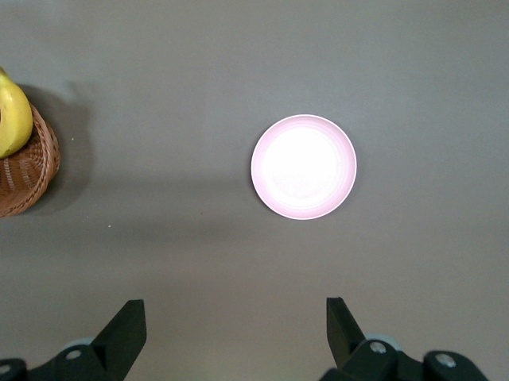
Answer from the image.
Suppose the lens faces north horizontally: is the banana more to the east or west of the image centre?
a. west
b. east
a. west
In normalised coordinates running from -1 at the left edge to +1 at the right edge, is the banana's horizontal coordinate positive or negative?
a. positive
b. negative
b. negative
